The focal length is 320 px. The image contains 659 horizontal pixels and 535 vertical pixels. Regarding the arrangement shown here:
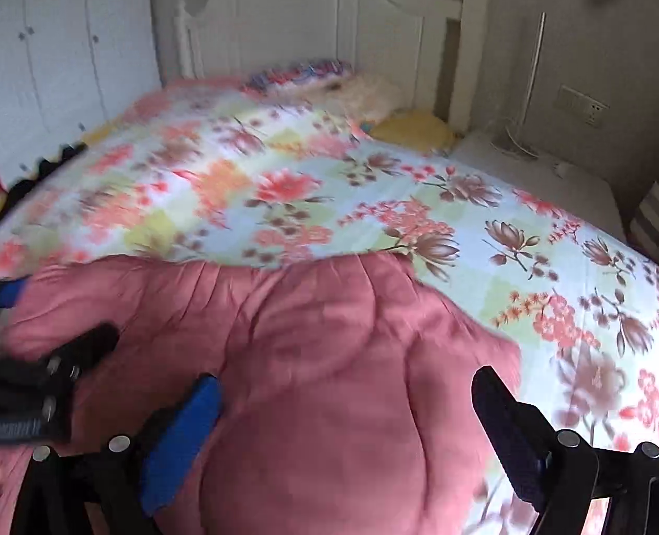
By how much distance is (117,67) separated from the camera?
1.352 metres

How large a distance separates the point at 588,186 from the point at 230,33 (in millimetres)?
1547

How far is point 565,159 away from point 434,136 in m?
0.426

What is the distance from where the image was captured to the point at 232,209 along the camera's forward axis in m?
0.323

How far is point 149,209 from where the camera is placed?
31.8cm

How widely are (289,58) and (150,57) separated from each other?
1.166 meters

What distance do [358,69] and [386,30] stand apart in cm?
18.1

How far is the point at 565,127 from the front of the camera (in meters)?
0.702

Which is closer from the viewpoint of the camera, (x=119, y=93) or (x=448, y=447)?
(x=448, y=447)

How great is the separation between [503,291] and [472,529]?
0.181 metres

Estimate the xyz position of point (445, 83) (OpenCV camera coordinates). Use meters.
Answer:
(0.346, -0.579, 0.841)

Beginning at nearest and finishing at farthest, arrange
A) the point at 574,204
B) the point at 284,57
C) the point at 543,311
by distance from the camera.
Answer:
the point at 543,311
the point at 574,204
the point at 284,57

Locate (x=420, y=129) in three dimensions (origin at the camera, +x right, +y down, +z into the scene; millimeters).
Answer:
(252, -396, 839)

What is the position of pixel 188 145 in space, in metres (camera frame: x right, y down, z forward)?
(-0.186, -0.161, 0.375)

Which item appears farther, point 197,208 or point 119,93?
point 119,93

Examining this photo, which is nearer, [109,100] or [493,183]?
[493,183]

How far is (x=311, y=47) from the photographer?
101.7cm

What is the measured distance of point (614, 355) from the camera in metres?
0.179

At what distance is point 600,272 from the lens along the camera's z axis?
0.244 metres

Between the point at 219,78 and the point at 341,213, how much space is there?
4.865 feet

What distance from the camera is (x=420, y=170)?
367 mm

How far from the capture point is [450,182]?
1.141ft

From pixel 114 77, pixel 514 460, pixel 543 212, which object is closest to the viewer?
pixel 514 460
